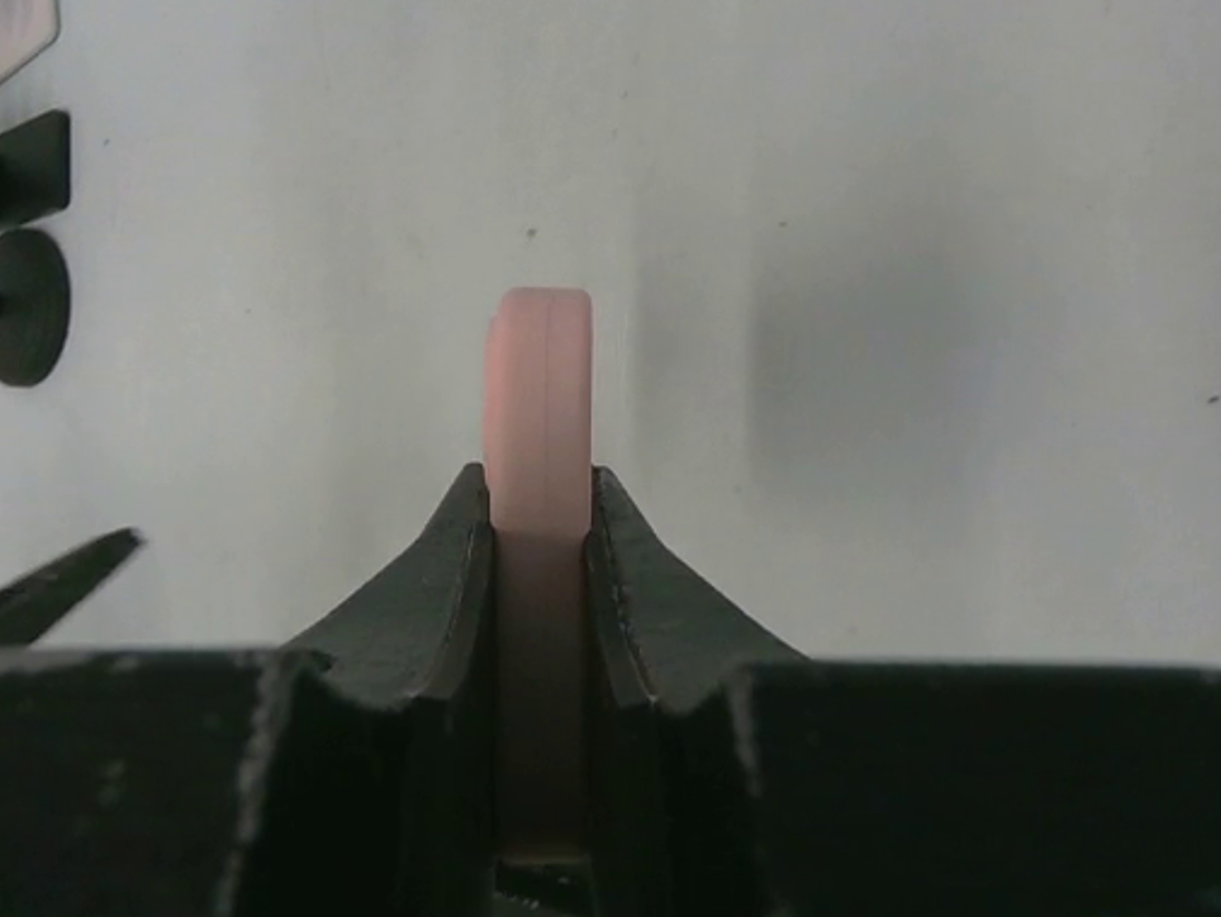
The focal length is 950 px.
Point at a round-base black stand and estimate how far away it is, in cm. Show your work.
Location: (22, 271)
Endpoints: (21, 230), (21, 384)
Apparent size = 384 - 230 = 154 px
Actual size ≈ 10.9 cm
Distance = focal length × actual size / apparent size = 950 × 10.9 / 154 = 67.2 cm
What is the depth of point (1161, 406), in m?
0.28
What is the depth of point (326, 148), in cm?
49.4
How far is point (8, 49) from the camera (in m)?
0.69
